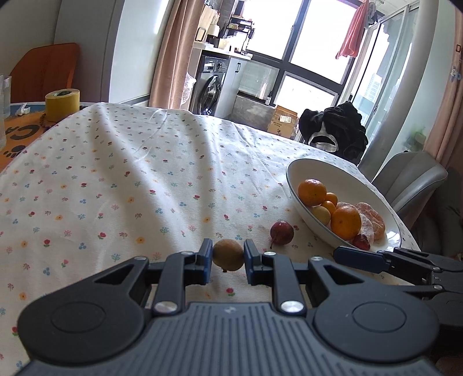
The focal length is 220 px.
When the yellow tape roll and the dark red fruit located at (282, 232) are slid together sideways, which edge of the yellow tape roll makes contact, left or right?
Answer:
right
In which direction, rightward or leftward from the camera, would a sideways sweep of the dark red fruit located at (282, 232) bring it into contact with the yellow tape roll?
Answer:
leftward
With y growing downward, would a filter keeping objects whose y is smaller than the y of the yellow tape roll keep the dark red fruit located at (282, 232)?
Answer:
no
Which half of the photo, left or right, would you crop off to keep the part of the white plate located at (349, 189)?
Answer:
left
